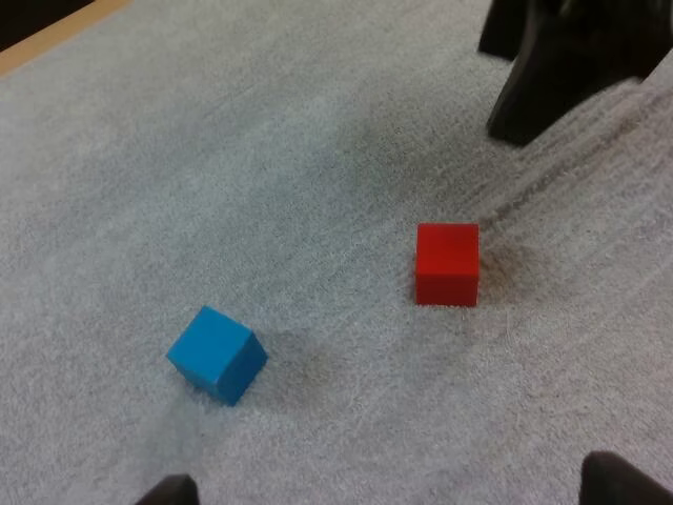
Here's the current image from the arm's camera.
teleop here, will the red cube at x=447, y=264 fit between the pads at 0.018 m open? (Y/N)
N.
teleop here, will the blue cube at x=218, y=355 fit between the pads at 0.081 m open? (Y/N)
Y.
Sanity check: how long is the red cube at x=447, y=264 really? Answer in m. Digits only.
0.042
